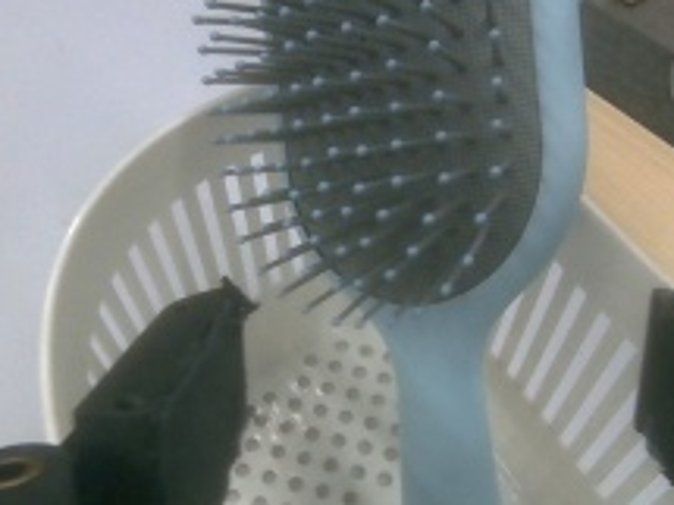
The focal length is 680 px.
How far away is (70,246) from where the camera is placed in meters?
0.14

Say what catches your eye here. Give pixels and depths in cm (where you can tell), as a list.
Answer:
- basket [111, 274]: 15.2 cm
- brush handle [446, 443]

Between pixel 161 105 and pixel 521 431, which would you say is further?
pixel 161 105

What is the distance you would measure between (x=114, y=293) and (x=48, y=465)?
94mm

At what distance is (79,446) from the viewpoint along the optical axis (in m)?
0.07

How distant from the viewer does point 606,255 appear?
146 mm

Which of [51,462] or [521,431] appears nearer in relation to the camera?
[51,462]

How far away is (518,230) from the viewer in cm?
9.1

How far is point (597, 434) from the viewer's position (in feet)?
0.57

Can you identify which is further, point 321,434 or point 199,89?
point 199,89

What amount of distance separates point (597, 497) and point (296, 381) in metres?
0.10

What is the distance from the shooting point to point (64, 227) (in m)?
0.27

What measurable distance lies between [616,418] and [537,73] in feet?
0.36

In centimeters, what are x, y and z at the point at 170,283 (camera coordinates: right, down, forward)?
(-4.2, 0.8, 17.8)

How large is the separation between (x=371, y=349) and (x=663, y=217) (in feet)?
0.53

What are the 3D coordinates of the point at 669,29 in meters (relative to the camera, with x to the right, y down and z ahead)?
(0.793, -0.531, 1.598)

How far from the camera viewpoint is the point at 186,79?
333 millimetres

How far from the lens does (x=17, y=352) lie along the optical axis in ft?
0.78
